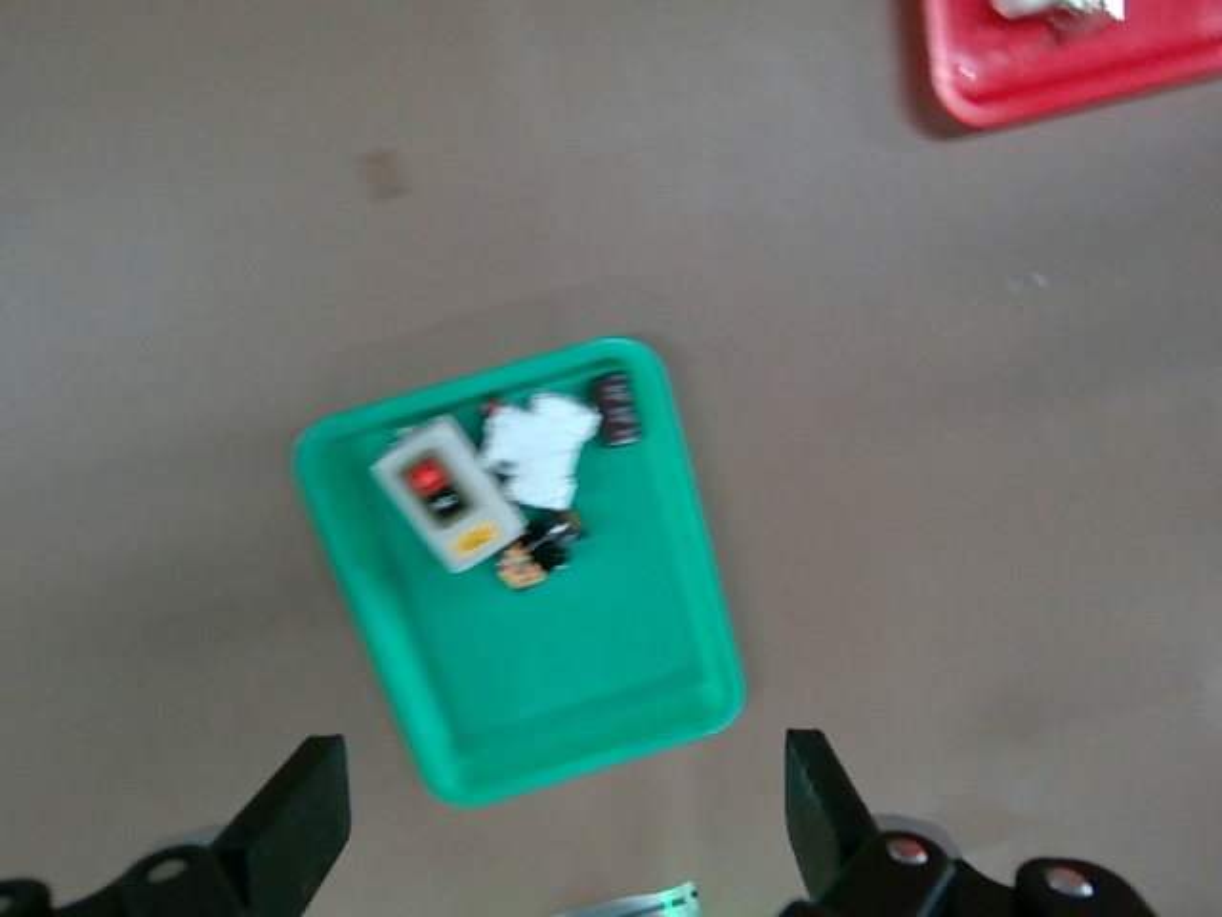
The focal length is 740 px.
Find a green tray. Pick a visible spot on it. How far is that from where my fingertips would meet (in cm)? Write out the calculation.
Where the fingertips would meet: at (570, 746), depth ≈ 16.4 cm
Green tray: at (600, 667), depth ≈ 60.8 cm
Forward = object depth − fingertip depth = 60.8 − 16.4 = 44.4 cm
Right of the fingertips ≈ -0.3 cm
Down from the fingertips ≈ 10.3 cm
Total distance = √(forward² + right² + down²) = √(44.4² + (-0.3)² + 10.3²) = 45.6 cm
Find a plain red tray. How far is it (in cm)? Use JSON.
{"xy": [999, 71], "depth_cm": 52.1}
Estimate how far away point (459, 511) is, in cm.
51.0
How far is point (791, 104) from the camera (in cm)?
51.2
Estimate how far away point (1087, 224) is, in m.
0.557
